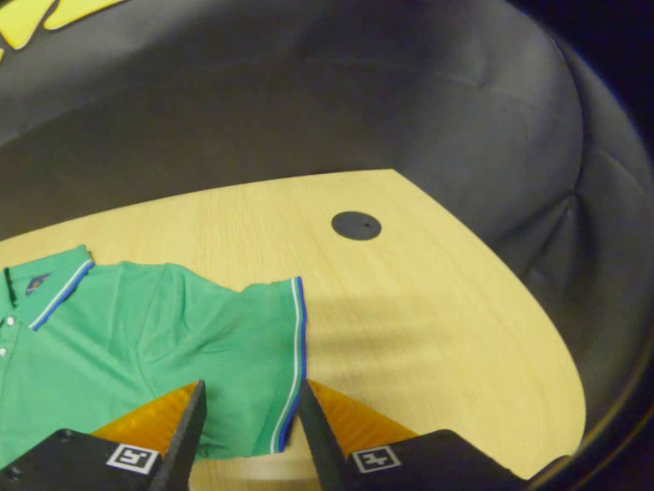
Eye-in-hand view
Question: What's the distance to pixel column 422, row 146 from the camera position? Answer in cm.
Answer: About 37.5cm from the camera.

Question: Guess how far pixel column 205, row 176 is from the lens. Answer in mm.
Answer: Roughly 329mm.

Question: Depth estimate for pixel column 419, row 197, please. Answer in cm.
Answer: Maybe 35.9cm.

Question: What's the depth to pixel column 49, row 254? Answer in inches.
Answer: Around 8.5in.

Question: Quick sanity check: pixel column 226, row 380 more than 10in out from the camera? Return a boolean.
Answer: false

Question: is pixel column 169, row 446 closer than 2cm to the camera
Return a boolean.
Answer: false

